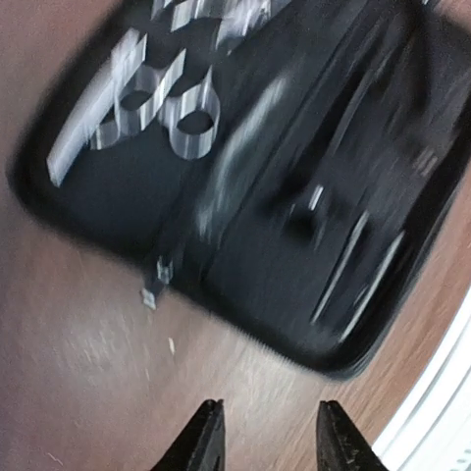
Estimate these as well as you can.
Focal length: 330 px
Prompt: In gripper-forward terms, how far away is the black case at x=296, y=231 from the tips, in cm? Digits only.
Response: 8.2

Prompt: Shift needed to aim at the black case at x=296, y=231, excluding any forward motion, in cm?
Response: right by 1.2, up by 2.9

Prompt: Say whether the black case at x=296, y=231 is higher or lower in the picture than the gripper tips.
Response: higher

